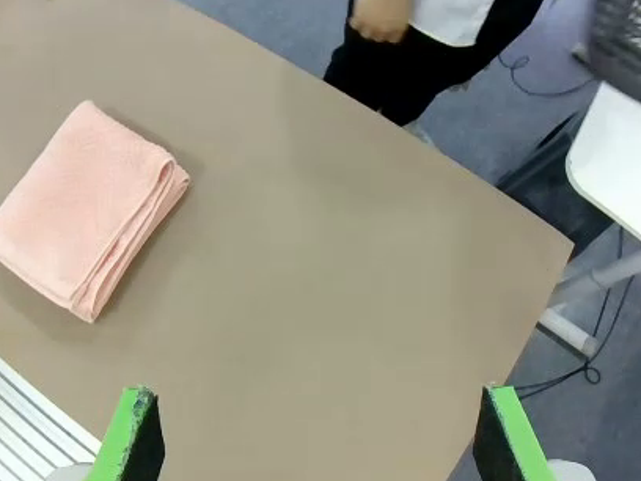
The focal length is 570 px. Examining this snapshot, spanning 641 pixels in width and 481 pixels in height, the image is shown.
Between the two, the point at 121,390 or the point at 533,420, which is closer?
the point at 121,390

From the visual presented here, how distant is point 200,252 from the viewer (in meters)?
0.750

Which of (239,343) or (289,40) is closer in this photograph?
(239,343)

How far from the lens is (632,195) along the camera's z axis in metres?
0.822

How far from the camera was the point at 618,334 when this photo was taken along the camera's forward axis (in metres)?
1.668

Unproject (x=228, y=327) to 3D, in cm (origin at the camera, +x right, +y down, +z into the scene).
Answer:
(-11.9, 11.3, 72.5)

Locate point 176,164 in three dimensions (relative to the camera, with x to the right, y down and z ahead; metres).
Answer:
(-0.186, -0.100, 0.720)

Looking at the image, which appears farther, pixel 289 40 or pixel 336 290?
pixel 289 40

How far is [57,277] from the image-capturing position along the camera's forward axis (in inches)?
26.27

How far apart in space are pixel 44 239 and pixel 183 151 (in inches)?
9.09

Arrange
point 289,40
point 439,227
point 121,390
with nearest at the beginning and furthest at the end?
point 121,390 < point 439,227 < point 289,40

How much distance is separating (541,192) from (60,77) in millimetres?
1288

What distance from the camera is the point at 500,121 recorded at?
6.179 feet

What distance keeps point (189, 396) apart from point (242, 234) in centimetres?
22.6

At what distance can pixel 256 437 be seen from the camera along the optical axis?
0.690 meters

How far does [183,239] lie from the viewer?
75.3 cm

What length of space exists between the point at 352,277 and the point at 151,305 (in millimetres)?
270

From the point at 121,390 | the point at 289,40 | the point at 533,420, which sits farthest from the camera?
the point at 289,40

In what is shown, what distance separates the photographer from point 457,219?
2.577 ft

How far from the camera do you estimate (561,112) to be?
1913 millimetres

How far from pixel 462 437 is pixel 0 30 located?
97.7cm

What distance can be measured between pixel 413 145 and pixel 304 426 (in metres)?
0.421

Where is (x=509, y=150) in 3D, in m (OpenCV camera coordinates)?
(0.649, -0.310, 1.863)
